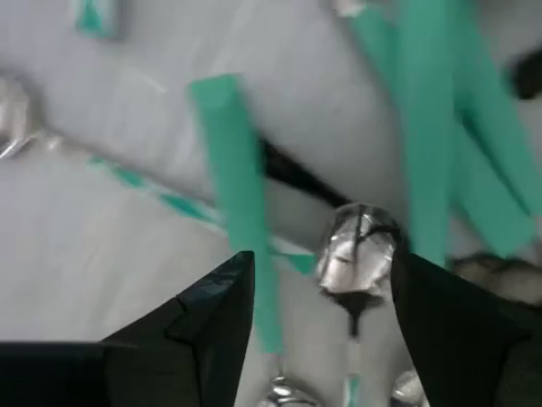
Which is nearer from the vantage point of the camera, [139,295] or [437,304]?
[437,304]

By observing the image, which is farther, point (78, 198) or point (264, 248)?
point (78, 198)

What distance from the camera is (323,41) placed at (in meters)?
0.141

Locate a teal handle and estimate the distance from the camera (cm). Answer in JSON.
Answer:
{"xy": [232, 193], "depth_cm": 13.2}

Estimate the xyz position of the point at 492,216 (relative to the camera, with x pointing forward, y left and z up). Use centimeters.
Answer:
(13.5, -8.5, -0.5)

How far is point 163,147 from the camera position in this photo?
0.154 m

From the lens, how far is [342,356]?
0.541ft

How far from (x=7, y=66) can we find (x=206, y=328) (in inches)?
5.94

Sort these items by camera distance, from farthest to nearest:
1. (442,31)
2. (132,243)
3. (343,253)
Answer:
(132,243) > (343,253) > (442,31)

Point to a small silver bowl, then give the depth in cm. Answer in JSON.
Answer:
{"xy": [359, 251], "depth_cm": 14.0}

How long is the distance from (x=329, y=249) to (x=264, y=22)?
9.2 centimetres

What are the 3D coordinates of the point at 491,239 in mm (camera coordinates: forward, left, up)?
(137, -85, -14)

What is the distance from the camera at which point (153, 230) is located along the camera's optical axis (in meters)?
0.161

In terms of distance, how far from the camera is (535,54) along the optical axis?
0.442 ft

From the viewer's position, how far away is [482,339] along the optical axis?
0.061 m

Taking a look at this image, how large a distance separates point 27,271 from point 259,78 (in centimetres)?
13.5

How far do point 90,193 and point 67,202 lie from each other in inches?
0.46

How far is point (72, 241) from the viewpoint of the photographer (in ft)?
0.540

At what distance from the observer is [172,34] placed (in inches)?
5.69
